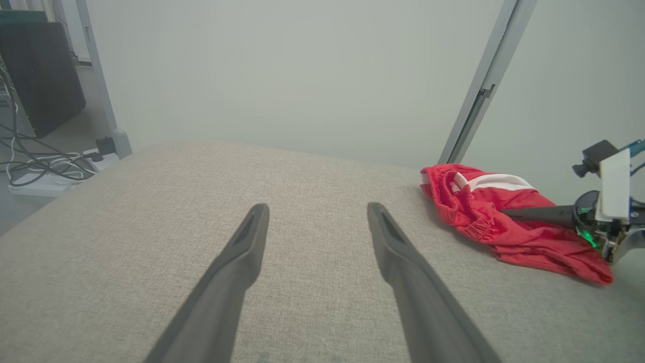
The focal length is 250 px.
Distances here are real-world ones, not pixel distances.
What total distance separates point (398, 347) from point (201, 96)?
2.189 ft

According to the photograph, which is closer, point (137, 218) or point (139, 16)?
point (137, 218)

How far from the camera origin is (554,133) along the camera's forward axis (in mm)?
653

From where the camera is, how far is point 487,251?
25.8 cm

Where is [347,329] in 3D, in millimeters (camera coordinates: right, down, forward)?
(19, 109, 175)

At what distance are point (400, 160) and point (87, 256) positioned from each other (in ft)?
2.235

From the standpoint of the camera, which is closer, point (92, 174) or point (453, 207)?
point (453, 207)

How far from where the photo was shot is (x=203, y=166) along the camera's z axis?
349 mm

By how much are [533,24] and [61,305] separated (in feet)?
2.917

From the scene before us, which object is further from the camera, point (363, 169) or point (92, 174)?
point (92, 174)

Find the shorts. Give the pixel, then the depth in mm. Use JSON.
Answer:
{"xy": [484, 212], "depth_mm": 268}

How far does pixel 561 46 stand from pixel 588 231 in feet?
1.847

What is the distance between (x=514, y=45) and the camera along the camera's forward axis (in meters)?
0.566

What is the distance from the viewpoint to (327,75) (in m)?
0.603

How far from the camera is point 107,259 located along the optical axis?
0.652 feet

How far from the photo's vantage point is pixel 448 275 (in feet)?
0.740

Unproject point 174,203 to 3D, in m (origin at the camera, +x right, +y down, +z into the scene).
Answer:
(-0.159, 0.029, 0.269)

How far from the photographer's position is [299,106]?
643mm
